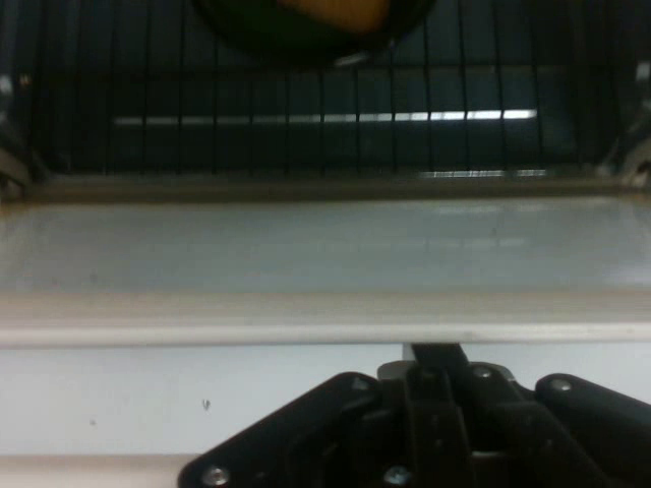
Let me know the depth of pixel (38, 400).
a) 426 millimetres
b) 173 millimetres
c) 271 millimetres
a
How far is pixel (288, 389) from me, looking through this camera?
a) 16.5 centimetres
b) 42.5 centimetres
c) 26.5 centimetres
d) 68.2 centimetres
b
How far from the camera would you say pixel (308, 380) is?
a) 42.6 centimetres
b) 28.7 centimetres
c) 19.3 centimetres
a
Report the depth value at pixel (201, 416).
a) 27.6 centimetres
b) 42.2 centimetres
b
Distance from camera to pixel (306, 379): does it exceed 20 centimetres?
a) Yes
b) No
a
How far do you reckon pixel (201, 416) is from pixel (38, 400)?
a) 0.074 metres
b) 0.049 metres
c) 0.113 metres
c
